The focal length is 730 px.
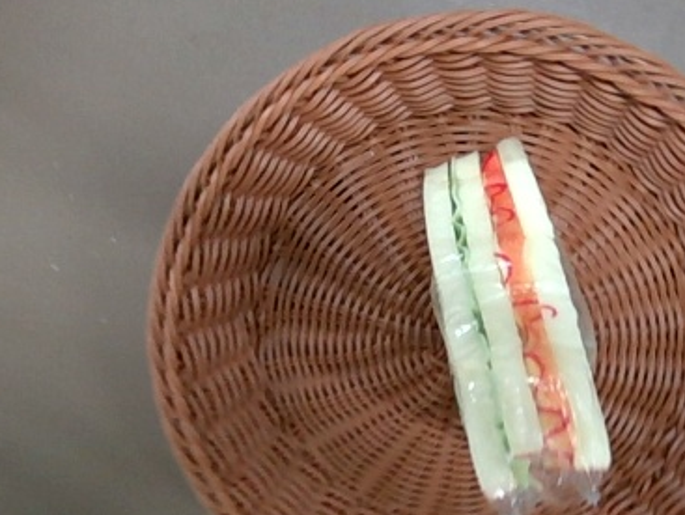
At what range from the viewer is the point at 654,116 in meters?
0.28

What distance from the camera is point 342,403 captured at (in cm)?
36.7

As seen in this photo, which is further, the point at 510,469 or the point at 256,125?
the point at 256,125

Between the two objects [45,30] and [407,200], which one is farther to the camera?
[45,30]

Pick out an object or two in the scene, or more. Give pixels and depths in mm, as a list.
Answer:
- basket [292, 375]: 373 mm

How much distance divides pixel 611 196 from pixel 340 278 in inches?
5.33

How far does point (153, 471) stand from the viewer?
1.349ft

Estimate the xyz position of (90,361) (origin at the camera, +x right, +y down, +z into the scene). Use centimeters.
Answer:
(-13.4, 5.6, 40.7)

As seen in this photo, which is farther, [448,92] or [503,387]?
[448,92]

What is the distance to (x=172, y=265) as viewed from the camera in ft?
1.08

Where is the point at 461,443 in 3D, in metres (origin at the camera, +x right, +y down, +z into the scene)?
(0.061, 0.095, 0.360)

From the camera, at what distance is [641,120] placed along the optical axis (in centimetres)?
29.4

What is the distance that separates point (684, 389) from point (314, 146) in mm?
212

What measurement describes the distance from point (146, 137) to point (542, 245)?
211mm

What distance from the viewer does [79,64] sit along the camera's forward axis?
0.38m

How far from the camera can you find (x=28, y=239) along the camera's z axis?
1.317 feet

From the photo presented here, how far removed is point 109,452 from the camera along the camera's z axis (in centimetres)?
41.4

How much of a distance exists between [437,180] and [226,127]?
91mm
